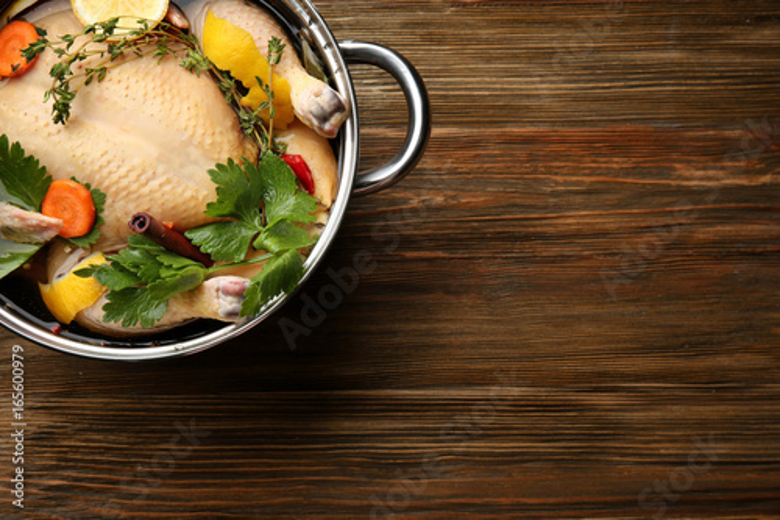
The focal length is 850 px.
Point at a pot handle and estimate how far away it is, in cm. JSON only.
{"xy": [414, 113], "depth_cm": 45.9}
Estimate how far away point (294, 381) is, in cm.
56.8
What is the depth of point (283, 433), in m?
0.570
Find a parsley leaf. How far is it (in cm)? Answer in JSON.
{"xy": [226, 242], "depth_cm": 45.7}
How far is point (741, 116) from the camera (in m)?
0.593
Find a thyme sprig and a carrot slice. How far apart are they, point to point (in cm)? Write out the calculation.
Thyme sprig: at (136, 46), depth ≈ 46.1 cm
Carrot slice: at (70, 206), depth ≈ 45.2 cm
Gap in the image plane ≈ 9.4 cm
Depth gap = 46.1 − 45.2 = 0.9 cm
Total distance = √(gap in the image plane² + depth gap²) = √(9.4² + 0.9²) = 9.4 cm
